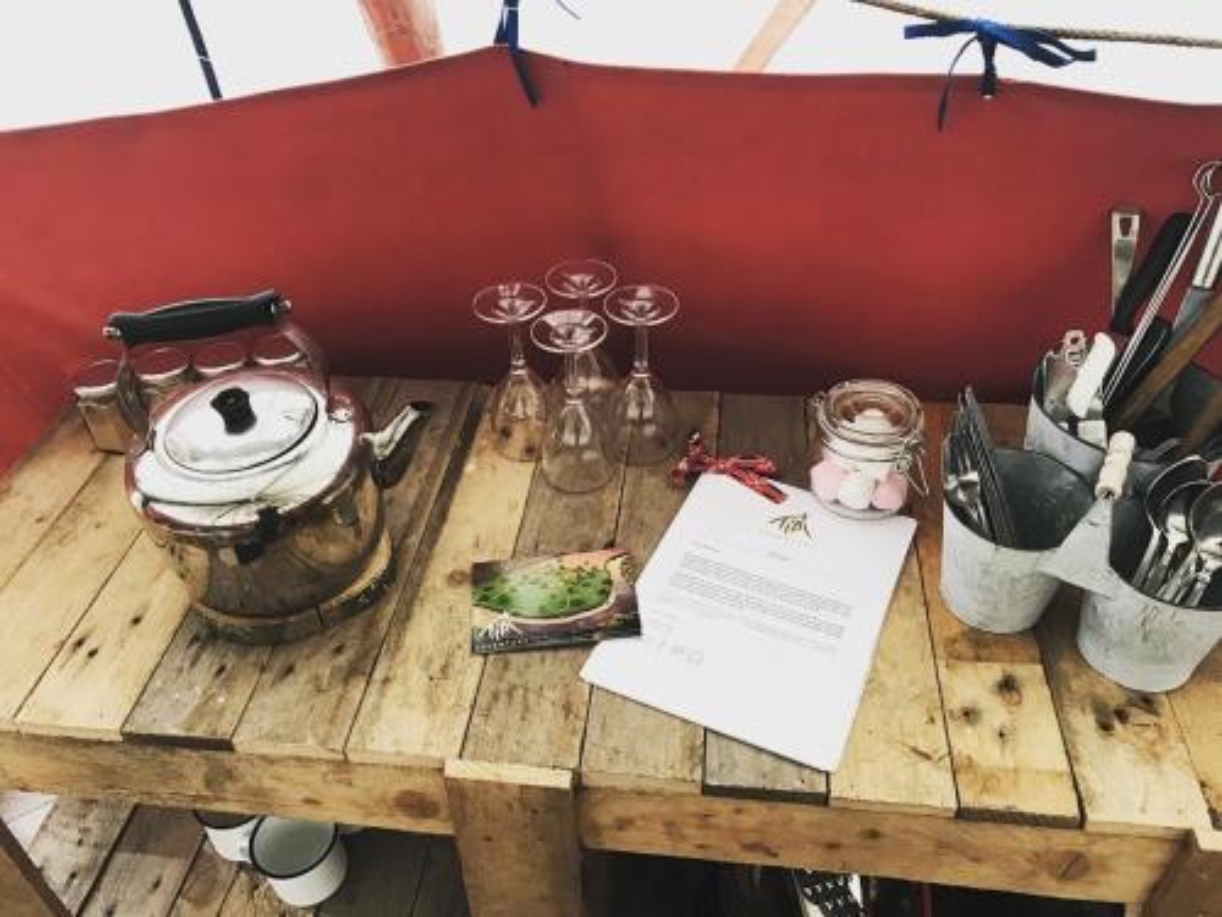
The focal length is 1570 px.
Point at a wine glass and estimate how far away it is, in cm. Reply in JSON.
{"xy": [578, 404], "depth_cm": 138.7}
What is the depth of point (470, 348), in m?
1.572
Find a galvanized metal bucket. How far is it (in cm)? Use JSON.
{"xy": [1093, 453], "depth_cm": 120.3}
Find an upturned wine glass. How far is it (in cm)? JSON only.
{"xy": [641, 382], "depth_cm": 139.9}
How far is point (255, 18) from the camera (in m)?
1.401
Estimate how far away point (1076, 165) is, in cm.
132.2
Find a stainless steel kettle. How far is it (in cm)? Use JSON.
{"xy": [262, 478], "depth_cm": 117.1}
